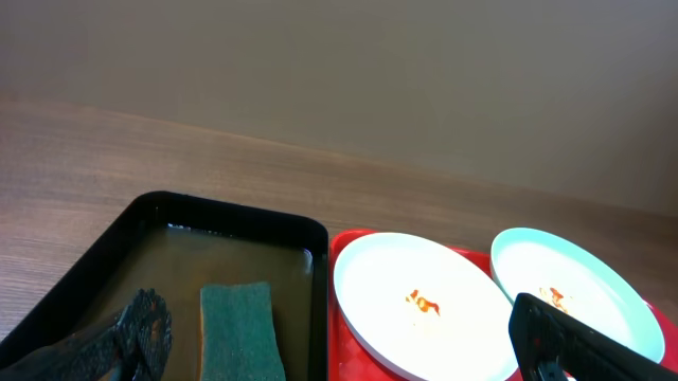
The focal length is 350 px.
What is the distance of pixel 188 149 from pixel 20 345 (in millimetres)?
350

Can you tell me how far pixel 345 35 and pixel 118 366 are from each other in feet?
1.758

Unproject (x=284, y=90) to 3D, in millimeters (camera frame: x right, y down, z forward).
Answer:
(-91, -167, 566)

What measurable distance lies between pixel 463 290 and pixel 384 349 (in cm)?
13.0

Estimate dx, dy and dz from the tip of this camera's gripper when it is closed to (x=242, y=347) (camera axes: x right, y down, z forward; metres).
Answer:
(-0.064, 0.071, 0.135)

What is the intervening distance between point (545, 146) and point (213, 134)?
616 millimetres

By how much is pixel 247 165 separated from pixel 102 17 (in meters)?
0.295

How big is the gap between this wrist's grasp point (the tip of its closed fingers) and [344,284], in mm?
240

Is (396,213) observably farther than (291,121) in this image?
No

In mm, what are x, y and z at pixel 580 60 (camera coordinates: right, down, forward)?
(409, -223, 579)

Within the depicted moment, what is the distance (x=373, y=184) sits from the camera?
556 millimetres

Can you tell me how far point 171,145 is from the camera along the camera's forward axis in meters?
0.507

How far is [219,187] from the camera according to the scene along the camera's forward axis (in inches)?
17.48

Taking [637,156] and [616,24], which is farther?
[637,156]

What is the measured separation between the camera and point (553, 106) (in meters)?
0.619

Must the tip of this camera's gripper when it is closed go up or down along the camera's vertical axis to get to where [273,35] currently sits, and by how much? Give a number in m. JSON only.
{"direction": "up", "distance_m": 0.271}

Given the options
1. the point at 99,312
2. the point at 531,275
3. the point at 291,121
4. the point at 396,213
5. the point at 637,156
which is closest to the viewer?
the point at 99,312

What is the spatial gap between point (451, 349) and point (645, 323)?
24.3cm

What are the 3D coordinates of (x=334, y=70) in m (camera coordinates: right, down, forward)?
(-0.009, -0.196, 0.556)

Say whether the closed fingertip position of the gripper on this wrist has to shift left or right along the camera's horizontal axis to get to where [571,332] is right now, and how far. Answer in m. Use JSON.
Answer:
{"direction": "right", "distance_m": 0.050}

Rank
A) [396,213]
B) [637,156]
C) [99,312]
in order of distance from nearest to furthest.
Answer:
[99,312]
[396,213]
[637,156]

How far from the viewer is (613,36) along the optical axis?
22.10 inches

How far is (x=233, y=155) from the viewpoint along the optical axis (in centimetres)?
52.7

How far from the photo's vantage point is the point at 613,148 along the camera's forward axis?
2.228ft

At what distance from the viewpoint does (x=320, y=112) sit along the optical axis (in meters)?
0.591

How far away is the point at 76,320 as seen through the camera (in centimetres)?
24.1

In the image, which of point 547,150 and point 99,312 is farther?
point 547,150
